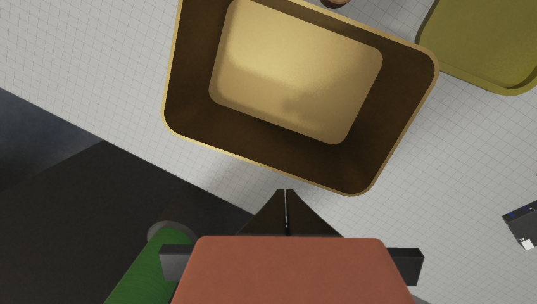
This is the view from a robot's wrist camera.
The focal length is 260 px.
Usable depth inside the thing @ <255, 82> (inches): 4.8 inches
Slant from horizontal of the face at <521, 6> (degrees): 0 deg
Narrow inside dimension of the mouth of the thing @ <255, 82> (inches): 4.9 inches
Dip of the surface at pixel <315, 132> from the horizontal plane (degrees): 0 deg
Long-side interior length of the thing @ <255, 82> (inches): 7.4 inches
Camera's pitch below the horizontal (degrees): 66 deg
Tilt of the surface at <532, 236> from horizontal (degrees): 0 deg
